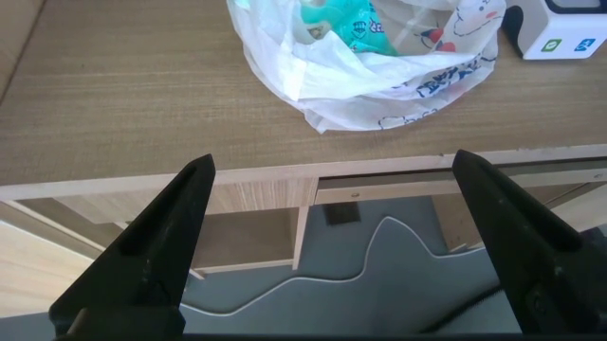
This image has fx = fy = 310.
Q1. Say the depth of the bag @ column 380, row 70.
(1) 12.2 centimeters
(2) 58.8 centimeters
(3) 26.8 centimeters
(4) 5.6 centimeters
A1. 3

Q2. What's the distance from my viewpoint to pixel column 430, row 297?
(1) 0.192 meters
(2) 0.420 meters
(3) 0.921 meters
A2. 3

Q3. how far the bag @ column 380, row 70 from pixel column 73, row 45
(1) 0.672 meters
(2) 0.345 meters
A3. 2

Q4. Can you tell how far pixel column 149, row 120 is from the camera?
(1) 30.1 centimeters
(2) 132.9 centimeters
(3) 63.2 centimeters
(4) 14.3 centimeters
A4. 1

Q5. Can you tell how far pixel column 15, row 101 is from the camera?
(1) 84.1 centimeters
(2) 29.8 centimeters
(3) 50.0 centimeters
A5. 2

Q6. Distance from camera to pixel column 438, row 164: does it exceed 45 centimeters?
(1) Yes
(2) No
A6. 2

